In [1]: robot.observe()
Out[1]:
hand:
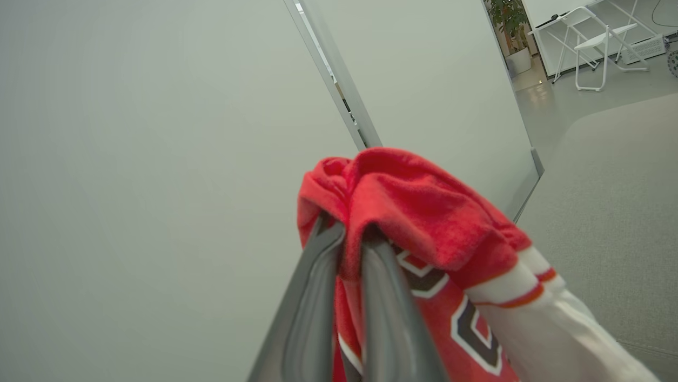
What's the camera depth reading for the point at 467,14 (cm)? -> 104.3 cm
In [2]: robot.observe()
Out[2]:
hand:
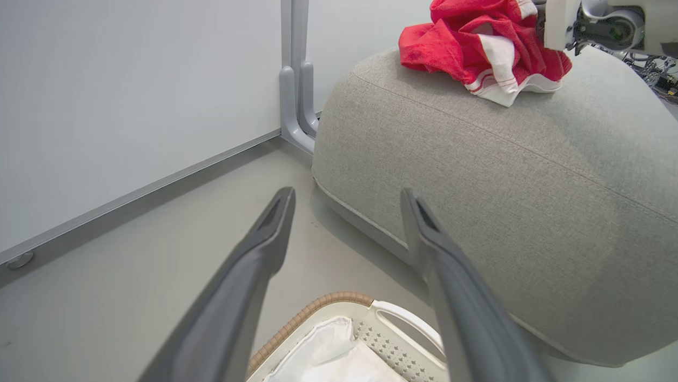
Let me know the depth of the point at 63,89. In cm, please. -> 35.9 cm
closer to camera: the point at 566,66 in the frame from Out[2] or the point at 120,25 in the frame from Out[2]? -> The point at 566,66 in the frame from Out[2]
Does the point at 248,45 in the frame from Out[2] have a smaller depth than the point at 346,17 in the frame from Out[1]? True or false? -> True
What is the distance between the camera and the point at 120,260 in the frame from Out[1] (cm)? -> 42.0 cm
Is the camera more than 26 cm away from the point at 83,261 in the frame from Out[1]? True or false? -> True
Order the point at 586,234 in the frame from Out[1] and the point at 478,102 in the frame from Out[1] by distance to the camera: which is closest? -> The point at 586,234 in the frame from Out[1]
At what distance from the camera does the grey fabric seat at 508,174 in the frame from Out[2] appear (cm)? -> 31.1 cm
